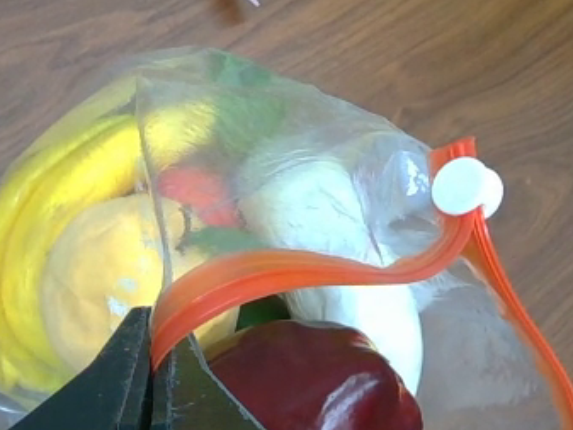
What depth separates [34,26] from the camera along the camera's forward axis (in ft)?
1.13

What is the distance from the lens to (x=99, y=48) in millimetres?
353

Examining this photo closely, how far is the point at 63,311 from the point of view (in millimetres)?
204

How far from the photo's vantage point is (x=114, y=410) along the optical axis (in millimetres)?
87

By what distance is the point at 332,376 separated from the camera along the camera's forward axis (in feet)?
0.65

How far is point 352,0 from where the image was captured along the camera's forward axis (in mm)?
409

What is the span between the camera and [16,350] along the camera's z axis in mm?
214

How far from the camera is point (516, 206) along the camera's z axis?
0.42 metres

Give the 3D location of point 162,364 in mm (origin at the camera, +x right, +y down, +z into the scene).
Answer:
(-21, 25, 109)

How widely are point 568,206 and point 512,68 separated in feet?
0.30

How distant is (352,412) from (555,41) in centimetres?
34.2

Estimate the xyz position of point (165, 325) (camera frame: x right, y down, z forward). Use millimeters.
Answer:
(-24, 21, 127)

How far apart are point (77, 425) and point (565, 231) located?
39.8 cm

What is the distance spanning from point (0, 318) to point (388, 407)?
130mm

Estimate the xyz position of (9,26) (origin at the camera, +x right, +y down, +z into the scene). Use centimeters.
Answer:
(-14.9, -10.2, 34.0)

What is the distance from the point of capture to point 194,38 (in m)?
0.37

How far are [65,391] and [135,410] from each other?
0.01m

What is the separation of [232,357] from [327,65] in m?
0.24
